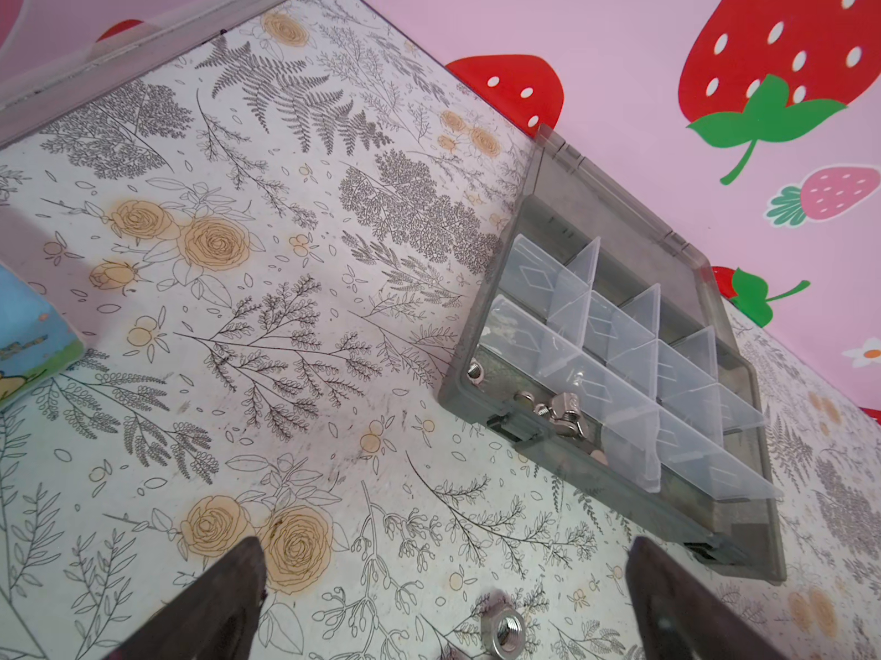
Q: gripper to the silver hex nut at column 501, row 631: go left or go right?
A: Right.
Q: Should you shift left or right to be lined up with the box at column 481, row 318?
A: Right.
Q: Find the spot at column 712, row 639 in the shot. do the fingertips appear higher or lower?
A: Higher.
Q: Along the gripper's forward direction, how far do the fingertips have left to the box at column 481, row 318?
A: 17cm.
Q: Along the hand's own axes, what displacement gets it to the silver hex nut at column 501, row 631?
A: 3cm right; 16cm down; 7cm forward.
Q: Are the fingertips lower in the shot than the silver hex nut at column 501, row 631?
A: No.
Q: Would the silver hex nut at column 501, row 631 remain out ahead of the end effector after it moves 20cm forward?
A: No.
